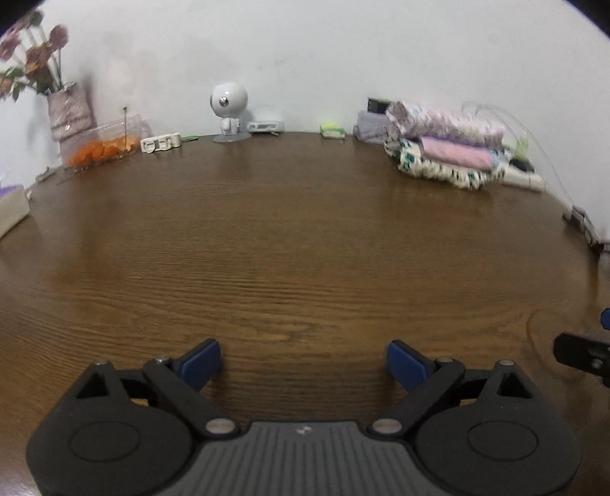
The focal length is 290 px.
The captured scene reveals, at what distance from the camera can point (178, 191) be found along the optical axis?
1.105 feet

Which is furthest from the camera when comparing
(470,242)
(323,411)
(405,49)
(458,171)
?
(405,49)

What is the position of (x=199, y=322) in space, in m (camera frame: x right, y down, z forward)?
(-0.069, 0.031, 0.177)

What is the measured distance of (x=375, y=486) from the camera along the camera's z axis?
0.132 feet

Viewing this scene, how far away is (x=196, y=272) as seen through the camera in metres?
0.21

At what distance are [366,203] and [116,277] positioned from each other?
10.61 inches

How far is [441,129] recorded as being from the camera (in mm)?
324

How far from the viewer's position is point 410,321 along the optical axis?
18.0cm

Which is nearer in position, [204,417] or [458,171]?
[204,417]

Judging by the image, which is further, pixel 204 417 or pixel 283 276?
pixel 283 276

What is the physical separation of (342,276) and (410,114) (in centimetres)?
27.0

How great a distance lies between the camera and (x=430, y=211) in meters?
0.30

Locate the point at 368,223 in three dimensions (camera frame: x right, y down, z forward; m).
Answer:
(0.064, -0.052, 0.274)

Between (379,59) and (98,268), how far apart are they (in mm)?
643

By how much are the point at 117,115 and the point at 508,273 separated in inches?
35.61

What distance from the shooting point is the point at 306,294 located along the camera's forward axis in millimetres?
199

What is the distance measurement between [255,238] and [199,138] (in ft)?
1.59

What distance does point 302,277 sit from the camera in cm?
21.3

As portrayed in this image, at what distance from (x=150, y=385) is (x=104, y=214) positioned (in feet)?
1.09

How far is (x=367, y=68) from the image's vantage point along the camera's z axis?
1.601 ft

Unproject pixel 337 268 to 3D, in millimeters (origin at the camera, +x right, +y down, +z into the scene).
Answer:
(27, -6, 221)

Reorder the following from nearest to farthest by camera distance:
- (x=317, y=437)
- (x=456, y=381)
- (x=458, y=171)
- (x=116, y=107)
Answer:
(x=317, y=437)
(x=456, y=381)
(x=458, y=171)
(x=116, y=107)

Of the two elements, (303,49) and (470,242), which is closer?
(470,242)
